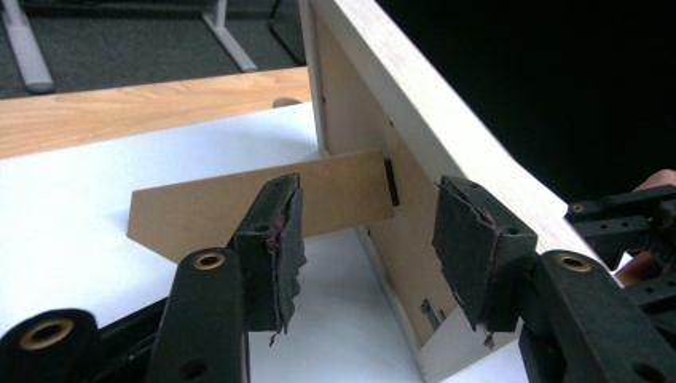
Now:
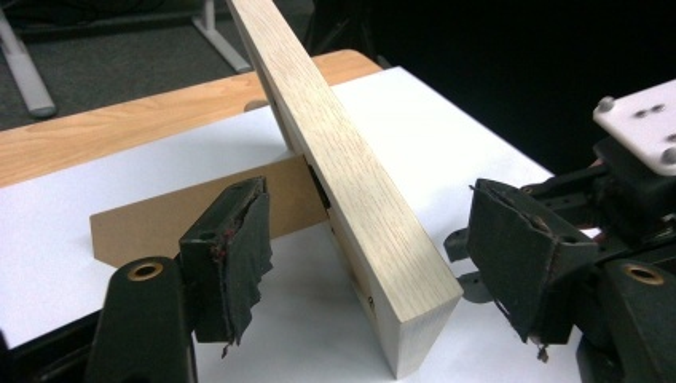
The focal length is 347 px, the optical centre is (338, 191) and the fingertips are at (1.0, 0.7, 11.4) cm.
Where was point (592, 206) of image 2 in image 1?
[654, 233]
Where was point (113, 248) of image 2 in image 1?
[151, 227]
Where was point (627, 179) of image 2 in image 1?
out of view
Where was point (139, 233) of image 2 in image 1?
[183, 214]
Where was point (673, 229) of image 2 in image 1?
out of view
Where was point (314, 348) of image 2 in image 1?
[349, 348]
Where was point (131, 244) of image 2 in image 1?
[172, 225]
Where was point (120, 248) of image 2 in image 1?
[158, 228]
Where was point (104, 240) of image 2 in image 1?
[142, 218]
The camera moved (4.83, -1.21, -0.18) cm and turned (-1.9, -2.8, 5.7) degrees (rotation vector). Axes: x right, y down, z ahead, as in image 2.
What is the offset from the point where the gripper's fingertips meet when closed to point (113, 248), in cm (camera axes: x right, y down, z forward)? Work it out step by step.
Same point in image 1: (151, 227)
Lens distortion: small
With the camera's turn undone = (151, 227) rotated by (1.9, 2.8, -5.7) degrees = (177, 232)
Parallax in x = 177 - 113 = 64 px
Pixels from centre = 177 - 338 = -161 px
Depth = (focal length · move right - pixels from centre · move ahead) / parallax = (347 · 4.83 - (-161) · (-0.18)) / 64 = (1676.01 - 28.98) / 64 = 1647.03 / 64 = 25.7 cm
Right of the camera = (x - centre x) · depth / focal length = (113 - 338) · 25.7 / 347 = -16.7 cm
Down from the camera = (y - centre y) · depth / focal length = (248 - 191) · 25.7 / 347 = 4.2 cm
From the fingertips = (right, down, depth) - fingertips = (-16.7, 4.2, 25.7) - (1.0, 0.7, 11.4) = (-17.7, 3.5, 14.3) cm
If I closed now, would that point be between the fingertips? no
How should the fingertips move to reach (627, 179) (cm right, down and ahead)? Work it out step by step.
Same point in image 1: out of view, so can't triangulate
Depth by eye ≈ 17.7 cm
Right of the camera ≈ 14.9 cm
Down from the camera ≈ -0.6 cm
From the fingertips = (right, down, depth) - fingertips = (14.9, -0.6, 17.7) - (1.0, 0.7, 11.4) = (13.9, -1.3, 6.3) cm
If I closed now, would that point be between the fingertips? no
